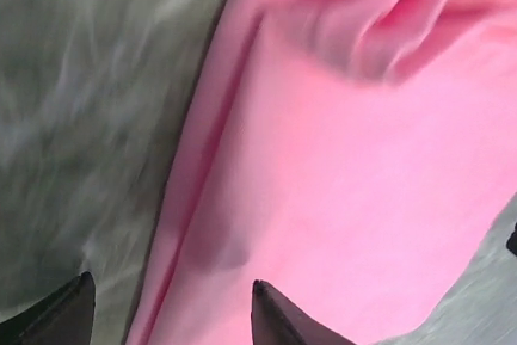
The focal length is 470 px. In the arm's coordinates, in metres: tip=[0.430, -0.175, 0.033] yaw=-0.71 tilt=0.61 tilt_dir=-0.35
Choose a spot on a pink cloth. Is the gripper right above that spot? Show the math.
Pink cloth: at (385, 93)
Going straight down, the gripper lands at: (143, 254)
Offset right in the image ≈ 0.085 m
Offset up in the image ≈ 0.045 m
Image right, in the arm's axes = (cos(yaw), sin(yaw)) = (cos(-0.71), sin(-0.71)) = (0.758, -0.652)
Image up, in the arm's axes = (-sin(yaw), cos(yaw)) = (0.652, 0.758)
Move = offset right × image right + offset up × image up = 0.085 × (0.758, -0.652) + 0.045 × (0.652, 0.758) = (0.094, -0.021) m
Goal = tip + move = (0.430, -0.175) + (0.094, -0.021) = (0.524, -0.196) m
Length of the move = √(0.094² + (-0.021)²) = 0.096 m
Lined up (within 0.02 m)? 0.096 ≥ 0.02, so no
